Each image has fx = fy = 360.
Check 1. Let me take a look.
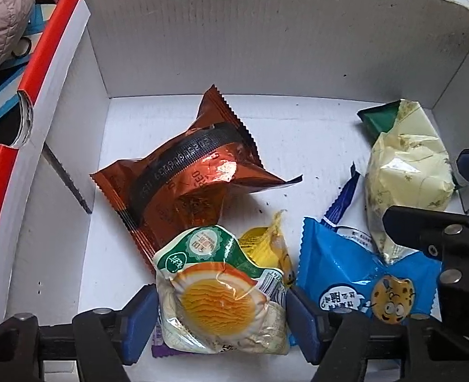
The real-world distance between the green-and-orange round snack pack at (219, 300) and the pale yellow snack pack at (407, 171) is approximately 121mm.
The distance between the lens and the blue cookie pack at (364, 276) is 167mm.
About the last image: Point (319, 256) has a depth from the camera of 175mm.
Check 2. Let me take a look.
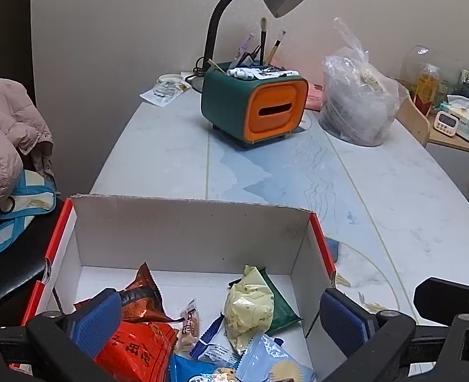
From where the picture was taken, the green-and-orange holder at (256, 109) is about 680mm away.
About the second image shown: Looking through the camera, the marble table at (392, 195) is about 677mm away.
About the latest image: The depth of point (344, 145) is 829mm.
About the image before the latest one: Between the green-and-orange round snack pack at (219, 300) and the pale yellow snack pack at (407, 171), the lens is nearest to the green-and-orange round snack pack.
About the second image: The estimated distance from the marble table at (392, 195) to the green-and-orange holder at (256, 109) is 323mm.
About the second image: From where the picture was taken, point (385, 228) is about 584mm away.
